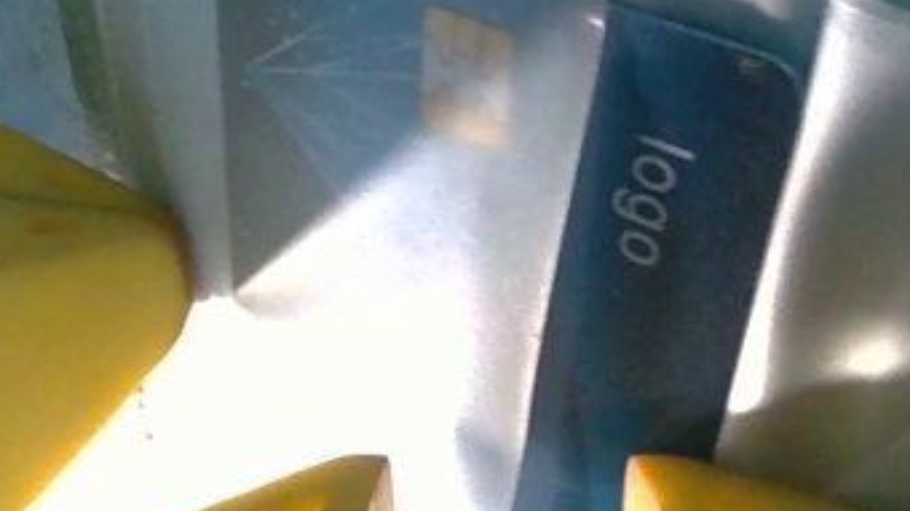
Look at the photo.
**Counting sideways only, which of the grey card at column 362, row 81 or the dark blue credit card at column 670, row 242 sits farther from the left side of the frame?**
The dark blue credit card.

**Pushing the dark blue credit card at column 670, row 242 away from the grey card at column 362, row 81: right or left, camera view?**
Right.

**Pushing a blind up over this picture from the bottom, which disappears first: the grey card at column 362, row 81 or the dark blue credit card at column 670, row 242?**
The dark blue credit card.

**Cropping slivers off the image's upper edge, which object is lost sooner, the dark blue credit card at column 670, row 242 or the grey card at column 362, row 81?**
The grey card.

